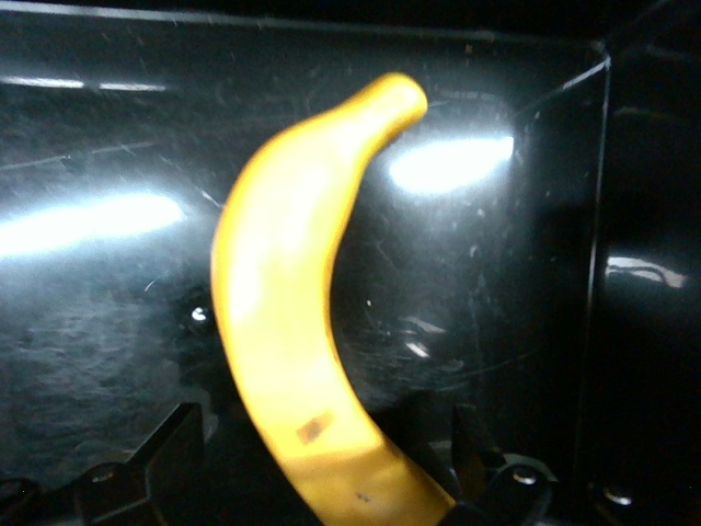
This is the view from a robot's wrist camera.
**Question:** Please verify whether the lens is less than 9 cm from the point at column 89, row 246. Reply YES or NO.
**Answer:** NO

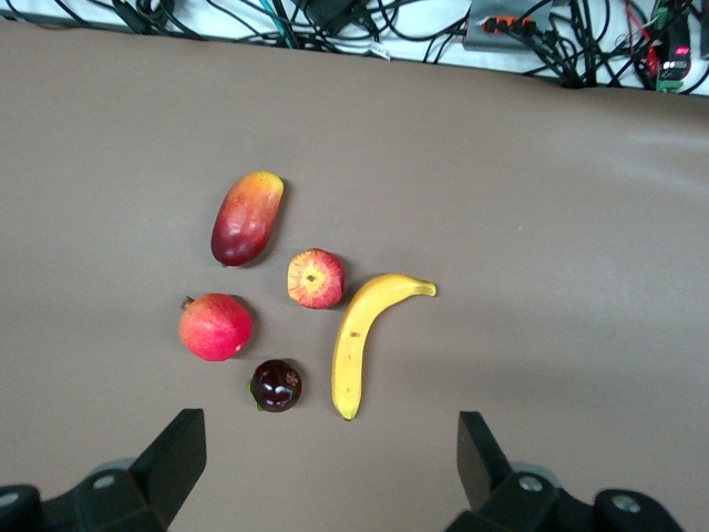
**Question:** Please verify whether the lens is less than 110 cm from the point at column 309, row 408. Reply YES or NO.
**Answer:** YES

